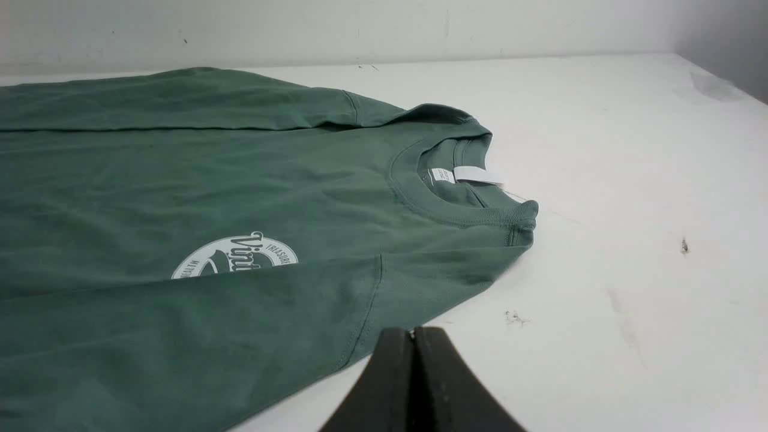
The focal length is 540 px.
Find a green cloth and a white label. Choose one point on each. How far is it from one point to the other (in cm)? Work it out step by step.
Green cloth: pixel (198, 174), depth: about 47.4 cm
White label: pixel (465, 173), depth: about 49.7 cm
Offset across the image: about 23.4 cm
Depth offset = 49.7 - 47.4 = 2.3 cm
Straight-line distance = sqrt(offset across the image^2 + depth offset^2) = sqrt(23.4^2 + 2.3^2) = 23.5 cm
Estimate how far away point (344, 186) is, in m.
0.47
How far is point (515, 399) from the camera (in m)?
0.29
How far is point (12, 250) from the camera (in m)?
0.35
